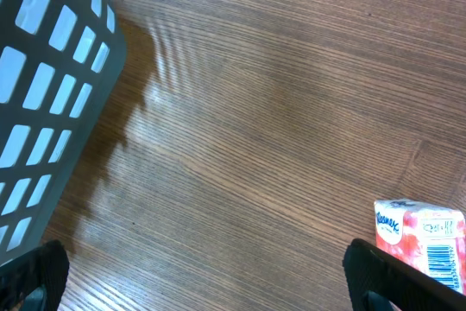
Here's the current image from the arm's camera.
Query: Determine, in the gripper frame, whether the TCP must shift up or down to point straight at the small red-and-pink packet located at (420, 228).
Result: down
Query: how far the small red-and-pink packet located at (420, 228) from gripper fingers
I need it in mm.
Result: 143 mm
